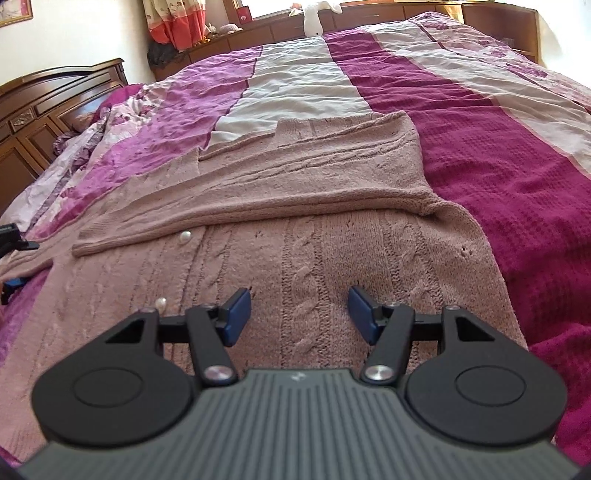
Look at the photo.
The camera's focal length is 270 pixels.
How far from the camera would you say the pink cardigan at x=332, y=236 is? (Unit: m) About 0.184 m.
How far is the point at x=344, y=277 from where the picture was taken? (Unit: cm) Maybe 15.9 cm.
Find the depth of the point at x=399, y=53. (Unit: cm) The camera is 66.6 cm from the point at x=399, y=53.
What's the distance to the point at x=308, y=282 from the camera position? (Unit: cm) Maybe 16.2 cm.
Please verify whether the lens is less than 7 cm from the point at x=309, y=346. no
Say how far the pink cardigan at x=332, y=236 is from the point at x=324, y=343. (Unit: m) About 0.075 m apart.
